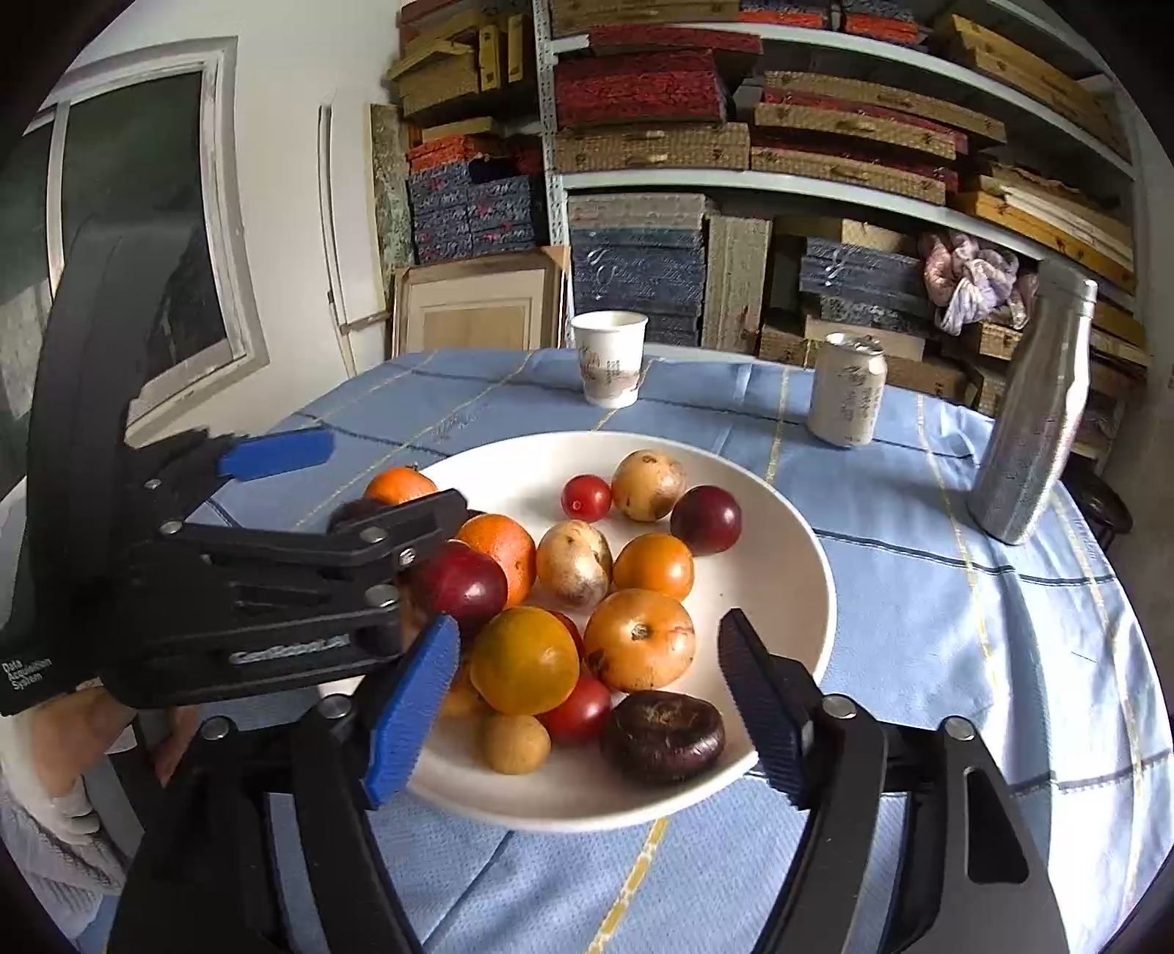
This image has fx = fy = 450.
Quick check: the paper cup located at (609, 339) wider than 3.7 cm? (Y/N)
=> Y.
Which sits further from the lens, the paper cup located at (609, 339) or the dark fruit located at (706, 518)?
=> The paper cup.
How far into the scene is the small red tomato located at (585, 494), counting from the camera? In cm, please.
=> 26.3 cm.
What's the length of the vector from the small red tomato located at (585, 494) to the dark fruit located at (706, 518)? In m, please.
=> 0.072 m.
